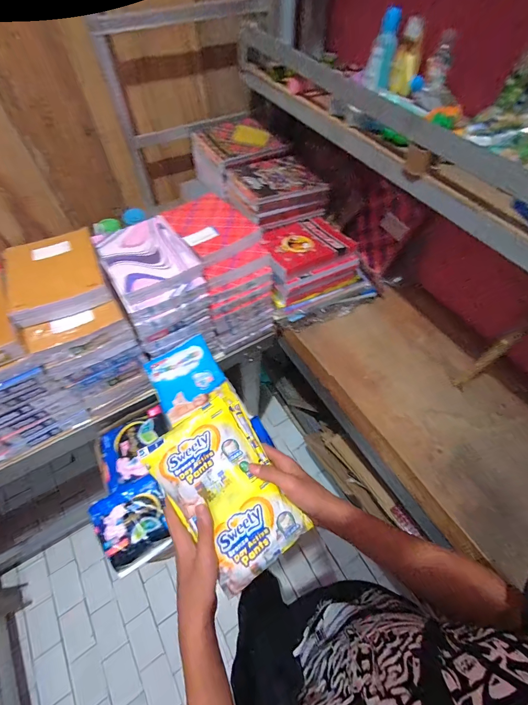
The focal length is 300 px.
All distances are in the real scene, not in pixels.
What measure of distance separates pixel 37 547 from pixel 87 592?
0.26 metres

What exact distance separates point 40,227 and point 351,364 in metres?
1.05

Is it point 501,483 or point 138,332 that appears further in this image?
point 501,483

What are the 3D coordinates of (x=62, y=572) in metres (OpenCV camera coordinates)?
(-0.789, 0.856, 1.183)

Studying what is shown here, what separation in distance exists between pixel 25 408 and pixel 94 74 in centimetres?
84.1

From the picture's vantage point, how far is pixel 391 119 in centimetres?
55.2

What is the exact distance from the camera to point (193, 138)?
2.944 feet

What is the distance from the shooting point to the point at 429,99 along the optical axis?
0.66 m

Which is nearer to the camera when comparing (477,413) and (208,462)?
(208,462)

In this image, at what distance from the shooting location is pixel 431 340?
863 millimetres

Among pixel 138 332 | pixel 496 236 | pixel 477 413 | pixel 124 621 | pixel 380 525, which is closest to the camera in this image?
pixel 380 525

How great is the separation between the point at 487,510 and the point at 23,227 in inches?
57.34

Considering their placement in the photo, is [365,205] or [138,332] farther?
[365,205]

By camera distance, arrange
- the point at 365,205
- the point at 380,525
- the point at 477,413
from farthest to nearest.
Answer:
1. the point at 365,205
2. the point at 477,413
3. the point at 380,525

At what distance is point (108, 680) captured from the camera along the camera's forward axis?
1.03 metres

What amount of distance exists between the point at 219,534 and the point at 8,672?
1195 millimetres

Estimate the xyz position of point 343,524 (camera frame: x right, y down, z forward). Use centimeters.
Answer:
(10.6, 22.8, 40.0)

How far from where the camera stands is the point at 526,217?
47.0 centimetres

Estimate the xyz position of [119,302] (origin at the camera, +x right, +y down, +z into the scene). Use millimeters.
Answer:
(-280, -97, 580)

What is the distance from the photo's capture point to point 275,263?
2.481 ft

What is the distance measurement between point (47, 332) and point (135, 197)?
2.184 feet

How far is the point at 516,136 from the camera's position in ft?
1.64

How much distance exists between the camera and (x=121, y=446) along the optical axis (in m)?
0.68
